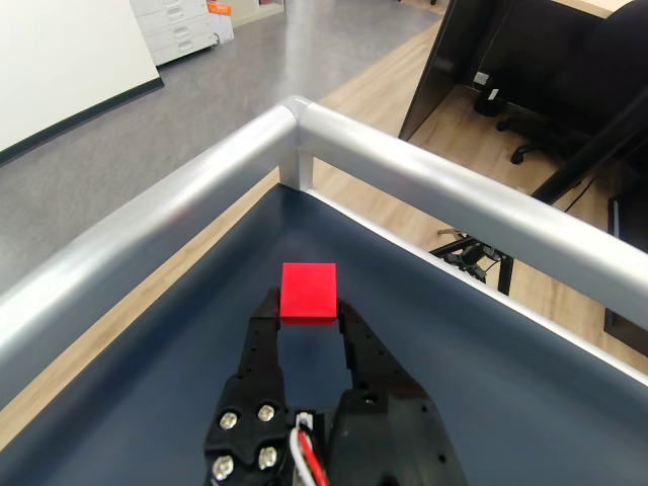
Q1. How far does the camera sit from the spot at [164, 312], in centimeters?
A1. roughly 20.3 centimeters

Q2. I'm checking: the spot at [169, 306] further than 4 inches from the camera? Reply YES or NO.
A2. YES

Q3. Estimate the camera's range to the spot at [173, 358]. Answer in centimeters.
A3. roughly 18.7 centimeters

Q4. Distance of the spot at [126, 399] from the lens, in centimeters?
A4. roughly 17.4 centimeters

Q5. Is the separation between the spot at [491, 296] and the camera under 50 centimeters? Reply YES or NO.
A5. YES

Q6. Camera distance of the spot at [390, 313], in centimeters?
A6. roughly 21.5 centimeters

